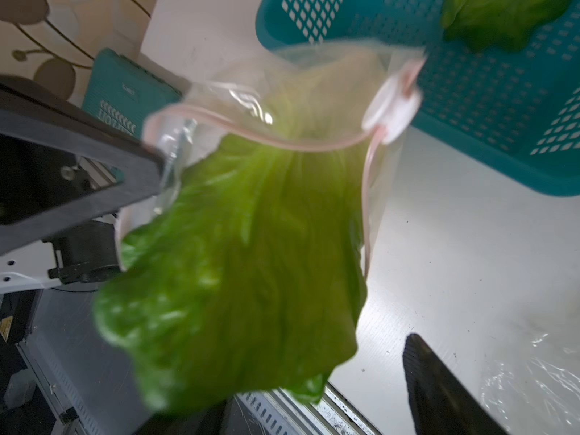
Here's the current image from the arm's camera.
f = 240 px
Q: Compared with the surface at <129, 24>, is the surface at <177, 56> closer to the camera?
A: yep
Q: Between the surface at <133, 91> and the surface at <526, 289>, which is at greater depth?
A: Depth comparison of the surface at <133, 91> and the surface at <526, 289>: the farther is the surface at <133, 91>.
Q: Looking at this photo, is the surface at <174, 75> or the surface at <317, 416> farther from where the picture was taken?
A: Of the pair the surface at <174, 75> and the surface at <317, 416>, the one farther out is the surface at <174, 75>.
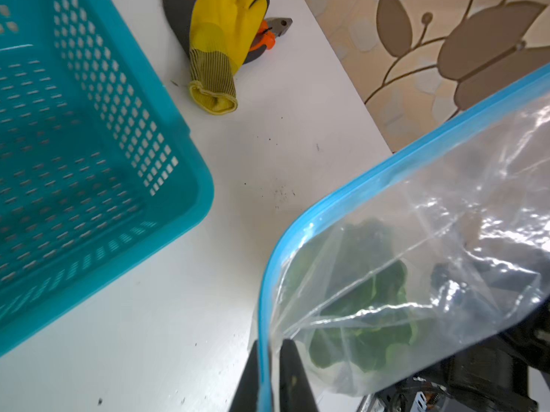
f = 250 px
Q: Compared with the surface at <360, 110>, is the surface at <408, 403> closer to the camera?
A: yep
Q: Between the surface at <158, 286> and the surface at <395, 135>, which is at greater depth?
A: Depth comparison of the surface at <158, 286> and the surface at <395, 135>: the farther is the surface at <395, 135>.
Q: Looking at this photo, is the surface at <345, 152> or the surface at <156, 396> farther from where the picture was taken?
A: Of the pair the surface at <345, 152> and the surface at <156, 396>, the one farther out is the surface at <345, 152>.
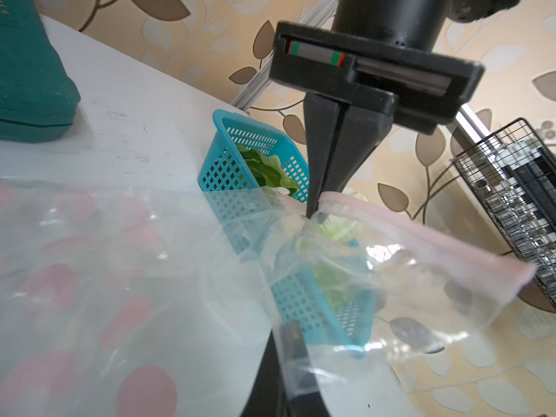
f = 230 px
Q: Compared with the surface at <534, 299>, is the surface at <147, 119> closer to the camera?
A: yep
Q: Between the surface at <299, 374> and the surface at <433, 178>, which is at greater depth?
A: Depth comparison of the surface at <299, 374> and the surface at <433, 178>: the farther is the surface at <433, 178>.
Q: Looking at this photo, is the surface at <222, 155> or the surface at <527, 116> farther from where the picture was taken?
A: Of the pair the surface at <222, 155> and the surface at <527, 116>, the one farther out is the surface at <527, 116>.
